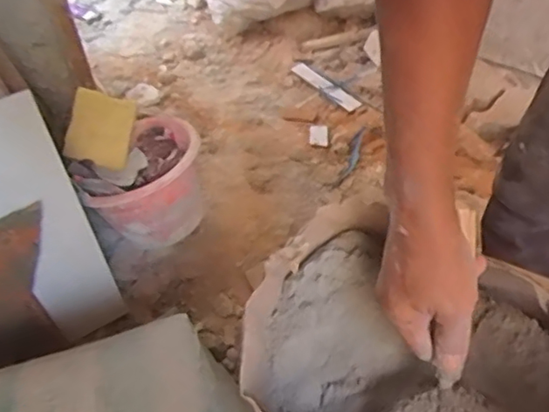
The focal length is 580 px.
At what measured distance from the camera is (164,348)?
587 mm

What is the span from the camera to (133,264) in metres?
1.014

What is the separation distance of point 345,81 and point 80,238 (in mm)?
809

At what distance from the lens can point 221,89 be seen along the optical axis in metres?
1.481

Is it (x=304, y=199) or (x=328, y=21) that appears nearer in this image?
(x=304, y=199)

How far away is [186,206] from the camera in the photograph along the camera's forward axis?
1006 millimetres

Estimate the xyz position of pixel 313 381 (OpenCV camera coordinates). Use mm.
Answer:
(35, 154, 506)

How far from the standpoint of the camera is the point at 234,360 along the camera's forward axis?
2.980 ft

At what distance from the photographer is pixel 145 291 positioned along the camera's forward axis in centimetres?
98.6

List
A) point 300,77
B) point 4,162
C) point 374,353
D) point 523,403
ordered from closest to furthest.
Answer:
1. point 523,403
2. point 374,353
3. point 4,162
4. point 300,77

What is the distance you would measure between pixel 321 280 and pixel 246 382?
137mm

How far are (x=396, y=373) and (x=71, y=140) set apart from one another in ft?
2.291

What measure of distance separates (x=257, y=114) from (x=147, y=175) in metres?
0.458

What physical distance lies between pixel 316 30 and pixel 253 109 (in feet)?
1.019

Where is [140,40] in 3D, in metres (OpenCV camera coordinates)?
(-0.376, -0.467, 1.638)

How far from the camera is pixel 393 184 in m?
0.405

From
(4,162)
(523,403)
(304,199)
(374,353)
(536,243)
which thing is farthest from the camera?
(304,199)

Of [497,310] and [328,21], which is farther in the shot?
[328,21]

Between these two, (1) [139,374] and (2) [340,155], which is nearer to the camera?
(1) [139,374]

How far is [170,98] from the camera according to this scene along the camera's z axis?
1465 millimetres

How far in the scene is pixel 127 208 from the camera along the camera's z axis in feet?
3.027

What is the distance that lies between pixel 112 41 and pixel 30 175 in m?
0.897

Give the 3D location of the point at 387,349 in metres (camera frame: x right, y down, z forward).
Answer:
(0.105, 0.134, 0.538)
